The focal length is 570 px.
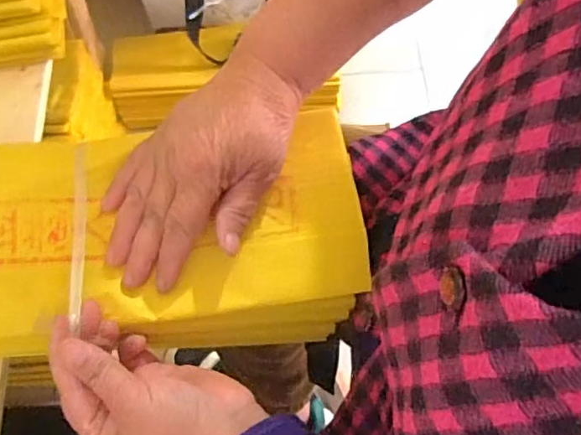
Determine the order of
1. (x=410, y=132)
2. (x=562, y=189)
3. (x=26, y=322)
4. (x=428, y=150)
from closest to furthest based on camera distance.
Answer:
(x=562, y=189) → (x=428, y=150) → (x=26, y=322) → (x=410, y=132)

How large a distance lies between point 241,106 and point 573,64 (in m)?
0.188

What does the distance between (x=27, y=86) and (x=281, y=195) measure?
0.288 meters

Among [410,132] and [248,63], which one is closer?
[248,63]

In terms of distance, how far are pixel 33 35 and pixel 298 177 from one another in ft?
0.931

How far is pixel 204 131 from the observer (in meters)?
0.330

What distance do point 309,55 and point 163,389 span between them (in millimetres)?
205

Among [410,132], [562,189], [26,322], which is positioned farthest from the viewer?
[410,132]

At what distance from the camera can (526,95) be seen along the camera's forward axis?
0.198 m

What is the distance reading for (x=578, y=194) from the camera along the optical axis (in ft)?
0.558

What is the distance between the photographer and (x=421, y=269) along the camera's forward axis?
0.206m

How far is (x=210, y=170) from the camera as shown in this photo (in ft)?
1.060

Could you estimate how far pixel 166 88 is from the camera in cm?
92.3

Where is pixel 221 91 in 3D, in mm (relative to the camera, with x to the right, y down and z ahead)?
(-42, -74, 345)

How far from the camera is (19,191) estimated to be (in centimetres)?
34.8

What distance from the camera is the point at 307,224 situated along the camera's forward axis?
35.8 centimetres

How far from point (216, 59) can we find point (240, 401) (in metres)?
0.740

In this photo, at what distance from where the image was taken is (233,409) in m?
0.301

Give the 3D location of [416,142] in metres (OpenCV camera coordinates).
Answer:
(0.097, -0.058, 0.468)

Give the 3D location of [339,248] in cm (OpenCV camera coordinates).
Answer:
(2.9, 2.0, 35.7)

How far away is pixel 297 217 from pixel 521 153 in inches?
7.20

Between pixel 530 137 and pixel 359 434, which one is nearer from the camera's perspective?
pixel 530 137

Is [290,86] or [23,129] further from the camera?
[23,129]
